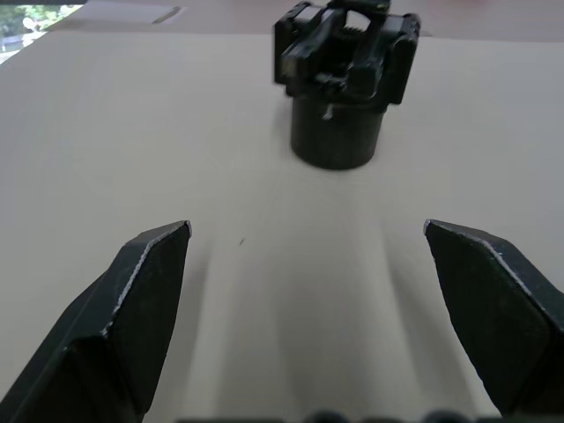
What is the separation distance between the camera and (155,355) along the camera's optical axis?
0.239 feet

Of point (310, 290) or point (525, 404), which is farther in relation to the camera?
point (310, 290)

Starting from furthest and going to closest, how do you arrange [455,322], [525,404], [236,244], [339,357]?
[236,244] → [339,357] → [455,322] → [525,404]

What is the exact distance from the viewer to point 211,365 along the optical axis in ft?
0.362

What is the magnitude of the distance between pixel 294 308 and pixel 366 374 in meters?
0.032

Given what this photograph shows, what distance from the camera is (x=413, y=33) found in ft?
0.467

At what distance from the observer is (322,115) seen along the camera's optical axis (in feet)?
0.516

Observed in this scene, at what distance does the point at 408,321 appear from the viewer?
0.394ft

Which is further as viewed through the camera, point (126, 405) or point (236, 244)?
point (236, 244)

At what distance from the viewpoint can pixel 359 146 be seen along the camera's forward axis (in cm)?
17.2

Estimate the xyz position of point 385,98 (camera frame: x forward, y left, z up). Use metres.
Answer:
(0.151, -0.046, 0.049)

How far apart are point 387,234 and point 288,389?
7.6 cm

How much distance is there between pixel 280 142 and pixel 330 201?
57 mm

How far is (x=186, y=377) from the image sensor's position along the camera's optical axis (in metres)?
0.108

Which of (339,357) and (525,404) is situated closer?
(525,404)

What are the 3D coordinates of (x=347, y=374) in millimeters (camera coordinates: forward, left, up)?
(108, -21, -52)

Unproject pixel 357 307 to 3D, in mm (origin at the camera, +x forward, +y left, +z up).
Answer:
(124, -28, -35)

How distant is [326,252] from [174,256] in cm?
7.1

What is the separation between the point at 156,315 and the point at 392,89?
0.423ft

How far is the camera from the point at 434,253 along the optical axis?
0.097 metres

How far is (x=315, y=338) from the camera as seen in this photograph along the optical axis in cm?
11.6

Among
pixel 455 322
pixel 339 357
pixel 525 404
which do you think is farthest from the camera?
pixel 339 357

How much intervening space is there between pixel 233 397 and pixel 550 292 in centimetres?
8.6
